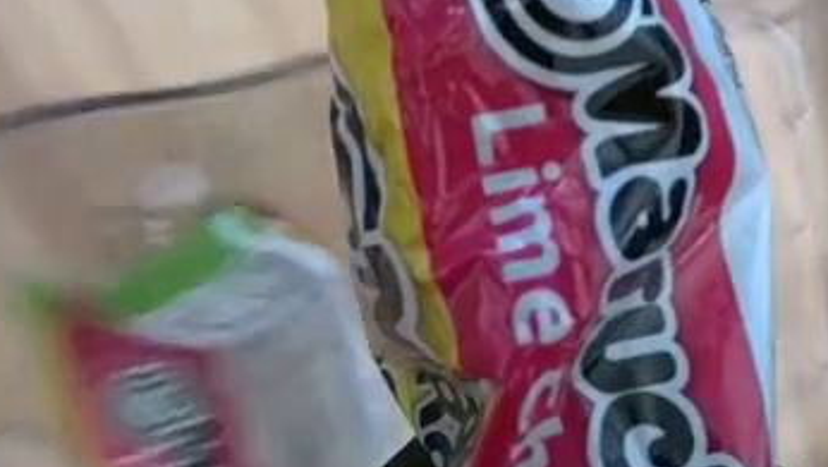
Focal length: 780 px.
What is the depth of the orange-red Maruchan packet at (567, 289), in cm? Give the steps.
Actual span ≈ 3.7 cm
Endpoints: (368, 297), (770, 282)
Span in pixels = √((770 − 368)² + (297 − 282)²) = 402 px
Depth = focal length × actual span ÷ span in pixels = 780 × 3.7 ÷ 402 = 7.2 cm
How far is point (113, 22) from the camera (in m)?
0.212
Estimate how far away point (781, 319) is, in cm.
29.8
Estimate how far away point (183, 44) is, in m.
0.219
